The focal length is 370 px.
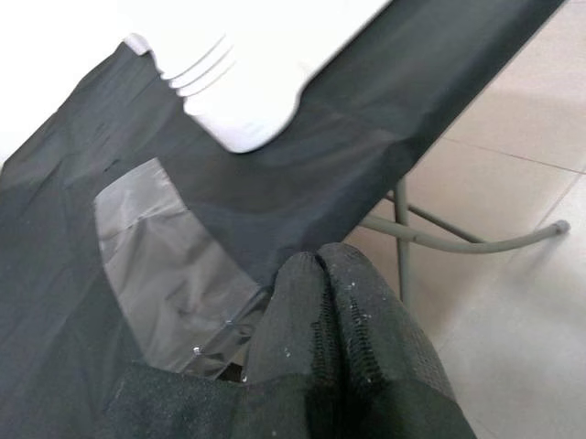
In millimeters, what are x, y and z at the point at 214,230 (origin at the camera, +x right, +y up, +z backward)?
(-44, -7, -205)

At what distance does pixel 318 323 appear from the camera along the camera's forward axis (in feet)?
0.215

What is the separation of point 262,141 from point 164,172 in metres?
0.095

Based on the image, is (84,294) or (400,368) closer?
(400,368)

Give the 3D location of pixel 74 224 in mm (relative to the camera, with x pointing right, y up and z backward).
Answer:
(-191, -6, -323)

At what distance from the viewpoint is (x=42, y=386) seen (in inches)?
8.40

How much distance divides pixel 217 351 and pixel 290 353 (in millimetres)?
112

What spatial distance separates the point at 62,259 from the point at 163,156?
0.116 meters

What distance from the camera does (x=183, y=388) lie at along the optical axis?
0.062 meters

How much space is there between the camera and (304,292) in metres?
0.072

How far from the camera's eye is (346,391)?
61 millimetres

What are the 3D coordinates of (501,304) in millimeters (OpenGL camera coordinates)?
(431, -179, -767)

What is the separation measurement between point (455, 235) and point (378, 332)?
955 mm

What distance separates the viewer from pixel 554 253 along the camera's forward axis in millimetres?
766

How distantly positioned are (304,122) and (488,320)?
2.372 ft

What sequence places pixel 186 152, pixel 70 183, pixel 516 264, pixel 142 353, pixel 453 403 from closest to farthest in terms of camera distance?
pixel 453 403
pixel 142 353
pixel 186 152
pixel 70 183
pixel 516 264

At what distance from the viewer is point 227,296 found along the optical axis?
17.1 cm

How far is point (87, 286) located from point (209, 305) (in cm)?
12.3

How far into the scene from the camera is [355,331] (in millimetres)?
64

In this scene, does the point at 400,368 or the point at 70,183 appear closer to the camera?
the point at 400,368

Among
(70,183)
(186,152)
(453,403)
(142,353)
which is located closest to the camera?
(453,403)

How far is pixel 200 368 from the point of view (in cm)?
16.2

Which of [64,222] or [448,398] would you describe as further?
[64,222]
